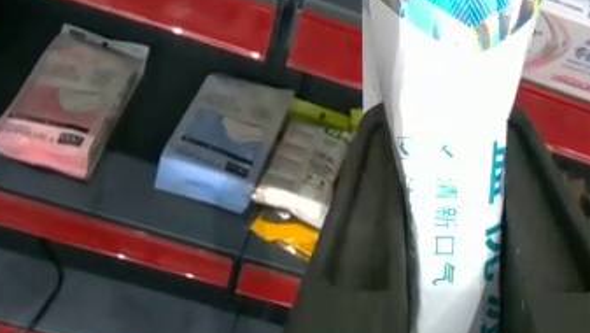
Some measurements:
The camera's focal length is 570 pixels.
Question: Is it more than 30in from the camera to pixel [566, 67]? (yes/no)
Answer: no

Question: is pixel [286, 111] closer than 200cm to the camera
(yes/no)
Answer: yes

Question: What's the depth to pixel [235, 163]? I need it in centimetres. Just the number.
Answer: 77.7

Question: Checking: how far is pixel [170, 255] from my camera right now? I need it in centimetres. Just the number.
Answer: 77.5

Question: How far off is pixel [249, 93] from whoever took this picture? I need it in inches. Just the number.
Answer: 33.6

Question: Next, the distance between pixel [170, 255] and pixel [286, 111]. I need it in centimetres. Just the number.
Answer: 24.8

